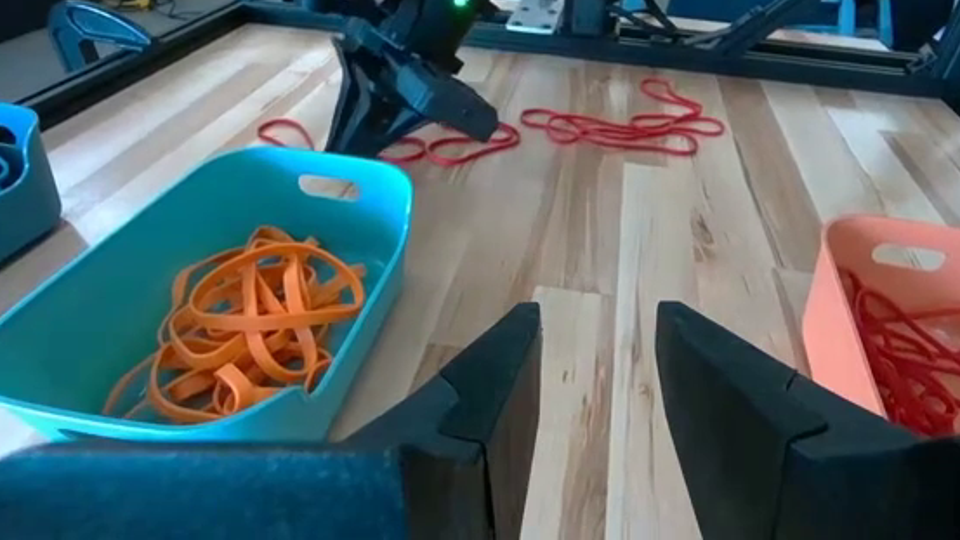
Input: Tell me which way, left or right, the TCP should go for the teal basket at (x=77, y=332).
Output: left
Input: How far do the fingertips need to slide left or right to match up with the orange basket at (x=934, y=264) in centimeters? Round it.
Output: right 17
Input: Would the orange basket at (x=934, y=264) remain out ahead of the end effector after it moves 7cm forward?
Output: Yes
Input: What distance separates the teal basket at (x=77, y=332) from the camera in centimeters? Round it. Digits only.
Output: 21
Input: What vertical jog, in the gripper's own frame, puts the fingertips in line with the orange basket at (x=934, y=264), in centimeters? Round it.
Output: down 5
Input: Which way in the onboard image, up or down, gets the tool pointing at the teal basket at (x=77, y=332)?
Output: down
